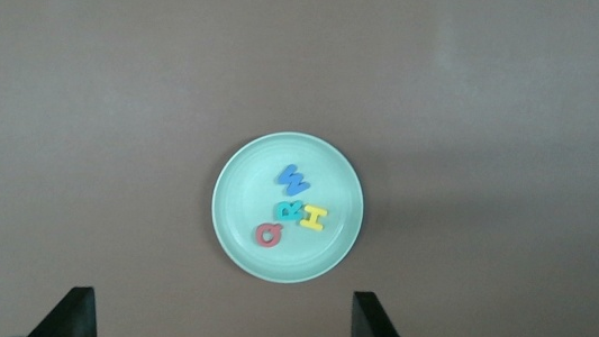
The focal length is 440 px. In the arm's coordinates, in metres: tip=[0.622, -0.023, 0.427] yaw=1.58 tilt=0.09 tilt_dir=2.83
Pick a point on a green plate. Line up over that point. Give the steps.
Green plate: pixel (250, 191)
Going straight down, the gripper lands at: (236, 194)
Gap right in the picture ≈ 0.019 m
Gap up in the picture ≈ 0.003 m
Picture right, in the arm's axes = (cos(yaw), sin(yaw)) = (cos(1.58), sin(1.58)) = (-0.009, 1.000)
Picture up, in the arm's axes = (-sin(yaw), cos(yaw)) = (-1.000, -0.009)
Move = gap right · picture right + gap up · picture up = 0.019 · (-0.009, 1.000) + 0.003 · (-1.000, -0.009) = (-0.003, 0.019) m
Goal = tip + move = (0.622, -0.023) + (-0.003, 0.019) = (0.619, -0.004) m
Length of the move = √((-0.003)² + 0.019²) = 0.019 m
Lined up before moving (within 0.02 m)? 0.019 < 0.02, so yes
